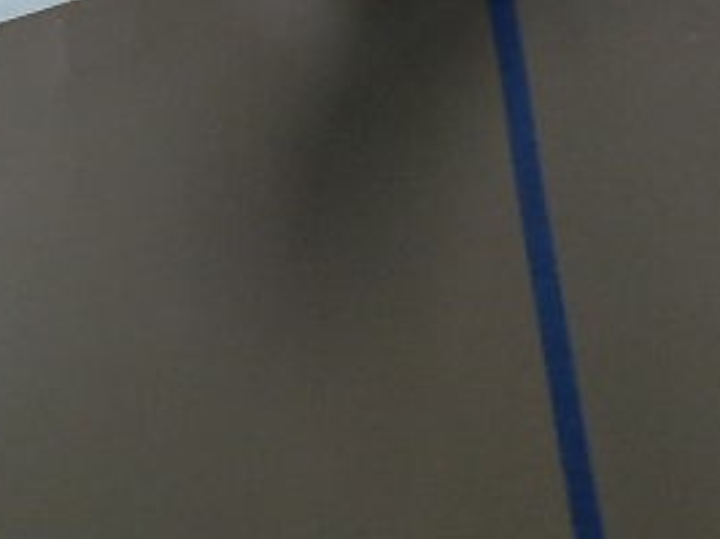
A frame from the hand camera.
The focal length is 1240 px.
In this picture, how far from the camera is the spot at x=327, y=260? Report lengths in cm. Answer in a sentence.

It's roughly 48.9 centimeters from the lens.

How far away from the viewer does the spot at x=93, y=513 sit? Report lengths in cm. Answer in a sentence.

It's 50.5 centimeters away.

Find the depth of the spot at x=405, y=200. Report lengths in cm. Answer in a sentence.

I'd say 48.1 centimeters.

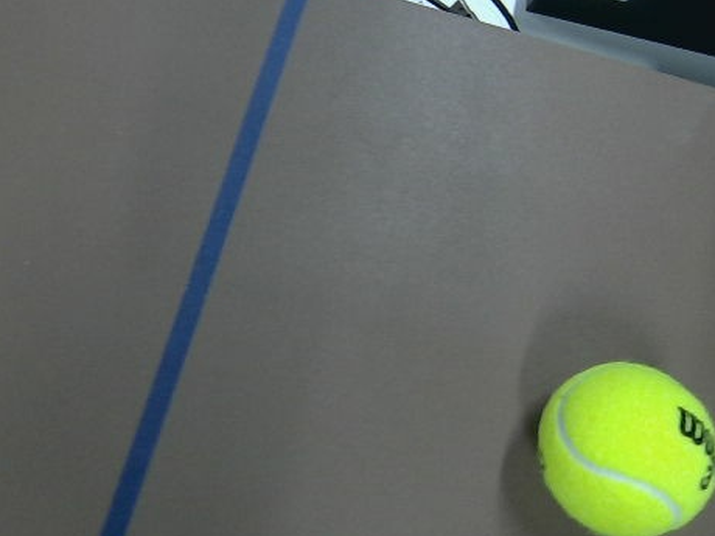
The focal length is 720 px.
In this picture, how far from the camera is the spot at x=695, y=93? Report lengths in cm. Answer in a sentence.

It's roughly 36.7 centimeters from the lens.

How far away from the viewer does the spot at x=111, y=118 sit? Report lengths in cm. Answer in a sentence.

It's 33.1 centimeters away.

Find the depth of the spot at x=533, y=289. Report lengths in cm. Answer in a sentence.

I'd say 34.0 centimeters.

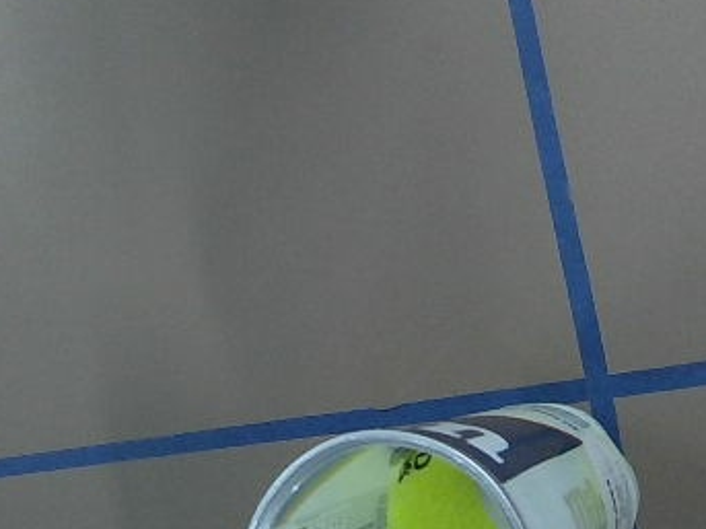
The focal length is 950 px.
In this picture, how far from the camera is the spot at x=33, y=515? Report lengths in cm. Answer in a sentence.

It's roughly 49.9 centimeters from the lens.

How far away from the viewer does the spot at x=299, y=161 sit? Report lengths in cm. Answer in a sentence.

It's 46.4 centimeters away.

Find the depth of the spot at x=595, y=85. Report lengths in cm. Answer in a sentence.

I'd say 42.1 centimeters.

